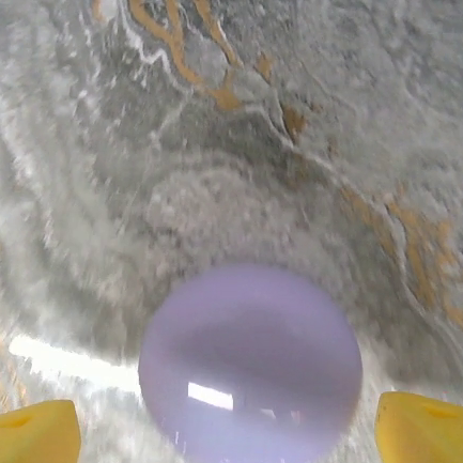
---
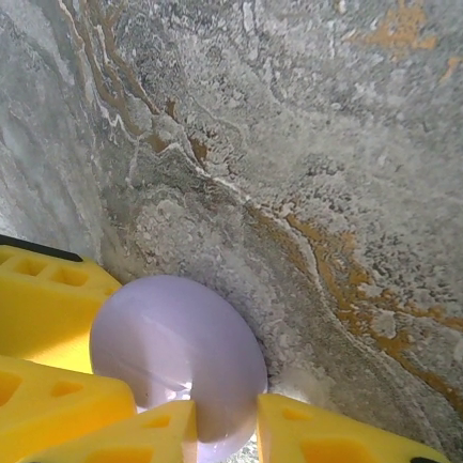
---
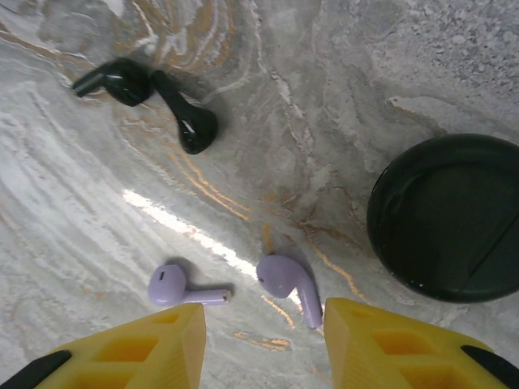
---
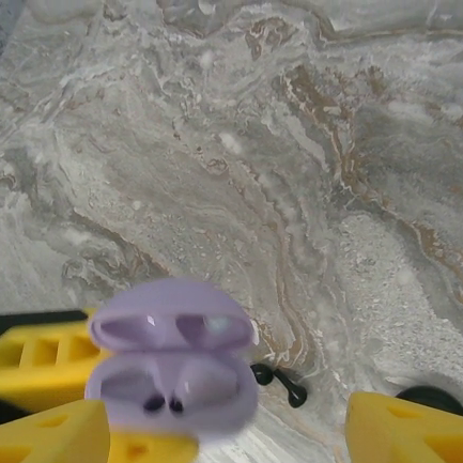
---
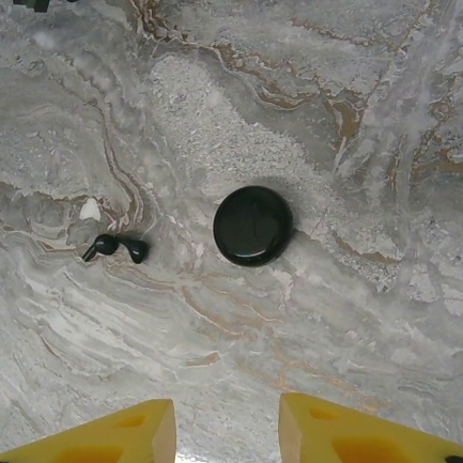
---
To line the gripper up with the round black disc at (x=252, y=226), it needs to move 1.8cm to the right.
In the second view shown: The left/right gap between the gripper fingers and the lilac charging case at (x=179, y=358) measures 1.1cm to the left.
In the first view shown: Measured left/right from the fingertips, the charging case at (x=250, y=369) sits 0.5cm to the right.
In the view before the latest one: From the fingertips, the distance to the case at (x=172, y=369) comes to 2.8cm.
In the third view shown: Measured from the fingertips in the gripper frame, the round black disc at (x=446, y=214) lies 5.1cm to the right, 2.9cm up and 0.8cm forward.
